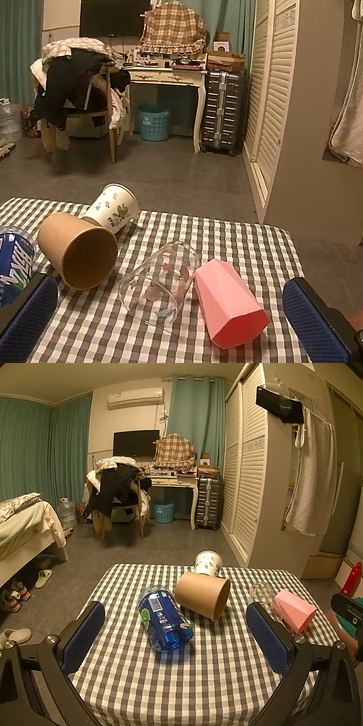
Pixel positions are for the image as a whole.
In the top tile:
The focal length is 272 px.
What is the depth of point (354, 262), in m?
1.112
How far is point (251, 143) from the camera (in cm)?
199.4
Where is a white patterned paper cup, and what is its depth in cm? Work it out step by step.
Position in the image: (115, 208)
Edges: (97, 197), (128, 224)
Size in pixels = √((128 - 97)² + (224 - 197)²) = 41 px
Real size ≈ 6.4 cm
Distance from the camera = focal length × real size / size in pixels = 272 × 6.4 / 41 = 42.5 cm
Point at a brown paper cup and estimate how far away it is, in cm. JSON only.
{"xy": [79, 255], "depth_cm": 36.0}
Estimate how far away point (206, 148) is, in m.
2.341
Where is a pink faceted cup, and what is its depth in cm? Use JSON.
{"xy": [229, 310], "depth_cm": 24.5}
